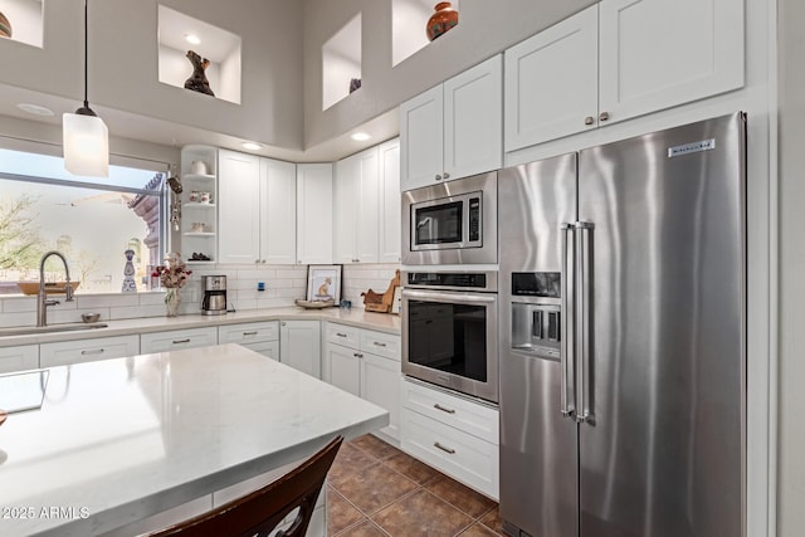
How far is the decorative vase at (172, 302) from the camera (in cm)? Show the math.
Opposite edges: (172, 287), (172, 316)
Real size ≈ 25.8 cm
Size in pixels = 316 − 287 = 29 px
Focal length ≈ 380 px
Distance from the camera = focal length × real size ÷ size in pixels = 380 × 25.8 ÷ 29 = 338.1 cm
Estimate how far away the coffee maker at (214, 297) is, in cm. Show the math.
Opposite edges: (214, 275), (214, 314)
Real size ≈ 37.1 cm
Size in pixels = 314 − 275 = 39 px
Distance from the camera = focal length × real size ÷ size in pixels = 380 × 37.1 ÷ 39 = 361.5 cm
